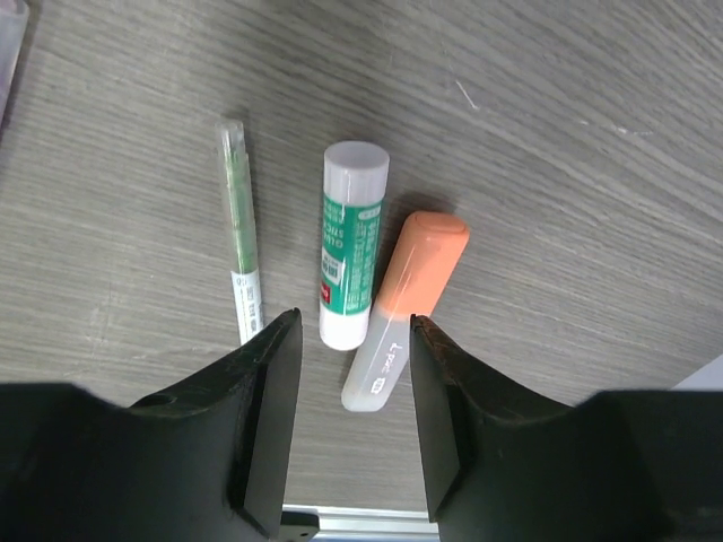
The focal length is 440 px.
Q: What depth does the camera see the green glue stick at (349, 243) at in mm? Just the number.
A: 142
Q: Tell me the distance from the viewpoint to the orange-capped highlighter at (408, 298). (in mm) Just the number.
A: 167
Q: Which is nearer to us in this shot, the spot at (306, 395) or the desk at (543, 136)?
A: desk at (543, 136)
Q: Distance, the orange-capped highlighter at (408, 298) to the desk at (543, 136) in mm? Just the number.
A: 74
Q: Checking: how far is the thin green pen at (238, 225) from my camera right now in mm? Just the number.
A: 144
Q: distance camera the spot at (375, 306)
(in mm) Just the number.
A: 177
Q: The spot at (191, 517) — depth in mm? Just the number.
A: 61
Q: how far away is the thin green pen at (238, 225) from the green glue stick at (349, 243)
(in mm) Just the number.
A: 37
